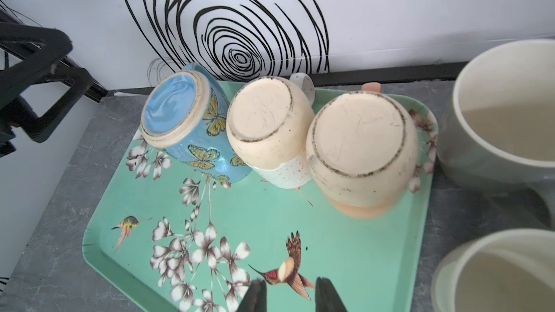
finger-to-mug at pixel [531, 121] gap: 20.1 cm
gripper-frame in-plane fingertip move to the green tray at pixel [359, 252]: right: 6.6 cm / down: 8.7 cm
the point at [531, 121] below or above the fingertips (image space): above
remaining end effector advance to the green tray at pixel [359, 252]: 10.1 cm
